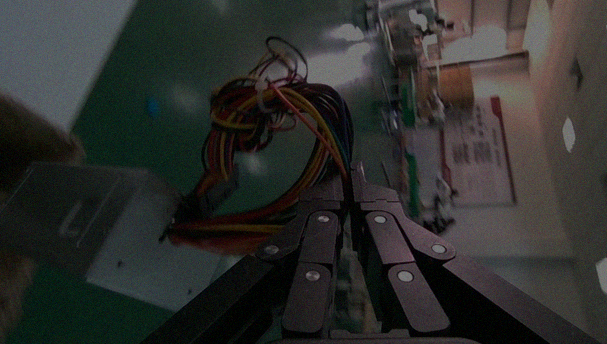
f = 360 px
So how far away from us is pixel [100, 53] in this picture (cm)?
approx. 73.4 cm

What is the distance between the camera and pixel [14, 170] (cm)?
approx. 40.0 cm

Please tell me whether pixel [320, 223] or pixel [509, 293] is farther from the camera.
pixel [320, 223]

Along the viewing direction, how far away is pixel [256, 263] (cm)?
approx. 9.8 cm

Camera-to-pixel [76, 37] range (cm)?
approx. 69.1 cm

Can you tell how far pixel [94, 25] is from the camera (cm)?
approx. 72.5 cm

